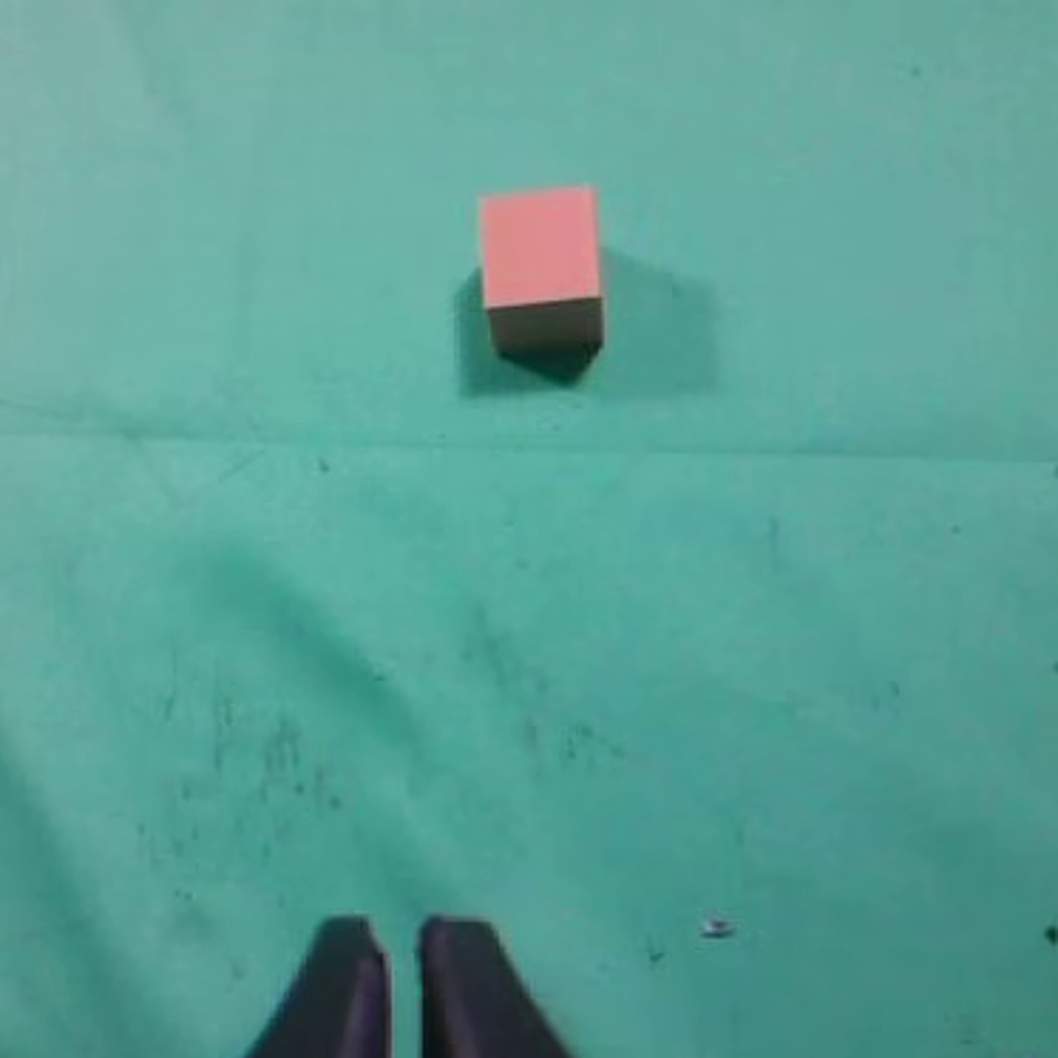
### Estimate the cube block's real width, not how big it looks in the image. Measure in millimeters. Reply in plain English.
The span of the cube block from edge to edge is 31 mm.

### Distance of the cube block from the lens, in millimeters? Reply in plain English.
The camera depth at the cube block is 375 mm.

